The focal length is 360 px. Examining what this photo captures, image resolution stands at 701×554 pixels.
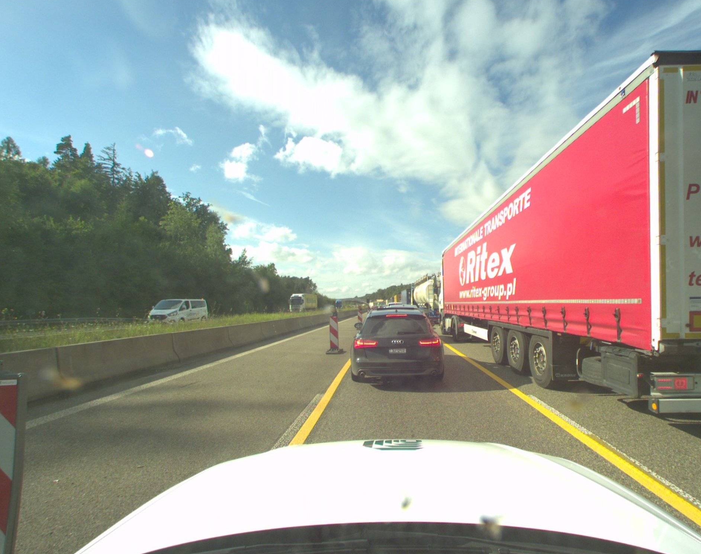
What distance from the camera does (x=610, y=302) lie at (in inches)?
159

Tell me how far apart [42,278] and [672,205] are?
140 feet

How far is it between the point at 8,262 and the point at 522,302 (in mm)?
36672

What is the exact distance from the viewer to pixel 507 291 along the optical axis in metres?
7.56

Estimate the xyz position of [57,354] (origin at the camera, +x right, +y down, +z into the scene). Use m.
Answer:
(-5.40, 1.45, 7.25)

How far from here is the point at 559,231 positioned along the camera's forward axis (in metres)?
5.30

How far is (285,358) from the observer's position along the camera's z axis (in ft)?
35.1

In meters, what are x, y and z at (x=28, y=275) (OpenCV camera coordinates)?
(-25.91, 0.02, 32.44)

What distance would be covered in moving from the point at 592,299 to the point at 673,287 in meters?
1.33

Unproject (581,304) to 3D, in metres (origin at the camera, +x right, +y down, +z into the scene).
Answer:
(3.16, 0.37, 4.60)

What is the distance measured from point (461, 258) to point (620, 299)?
873cm

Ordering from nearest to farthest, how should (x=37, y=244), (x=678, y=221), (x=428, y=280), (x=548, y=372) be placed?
1. (x=678, y=221)
2. (x=548, y=372)
3. (x=428, y=280)
4. (x=37, y=244)

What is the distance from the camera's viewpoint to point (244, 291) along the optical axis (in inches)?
2985

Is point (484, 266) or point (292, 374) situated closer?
point (292, 374)

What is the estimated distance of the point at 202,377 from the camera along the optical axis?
26.7 feet

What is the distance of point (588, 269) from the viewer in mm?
4477

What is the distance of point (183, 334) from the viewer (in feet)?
37.1

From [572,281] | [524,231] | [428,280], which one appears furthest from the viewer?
[428,280]

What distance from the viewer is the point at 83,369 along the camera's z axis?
7.69m

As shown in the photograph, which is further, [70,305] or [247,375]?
[70,305]

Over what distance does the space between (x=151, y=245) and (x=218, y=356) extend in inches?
1780

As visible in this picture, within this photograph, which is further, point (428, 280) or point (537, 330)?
point (428, 280)

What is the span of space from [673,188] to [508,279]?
4481mm
